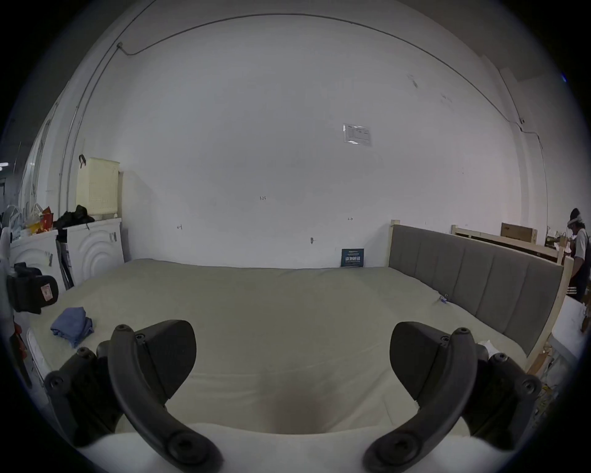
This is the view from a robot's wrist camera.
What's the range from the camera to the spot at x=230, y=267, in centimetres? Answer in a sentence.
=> That's 114.3 cm.
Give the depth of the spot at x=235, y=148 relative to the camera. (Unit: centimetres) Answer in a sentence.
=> I'd estimate 108.5 cm.
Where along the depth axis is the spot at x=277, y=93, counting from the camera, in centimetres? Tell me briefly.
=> 103.2 cm or so.
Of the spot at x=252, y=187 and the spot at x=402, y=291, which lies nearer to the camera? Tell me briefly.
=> The spot at x=402, y=291, by the look of it.
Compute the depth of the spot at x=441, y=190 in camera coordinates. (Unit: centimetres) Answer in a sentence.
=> The depth is 122.4 cm.
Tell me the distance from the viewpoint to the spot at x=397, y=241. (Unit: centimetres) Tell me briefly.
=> 107.6 cm from the camera.
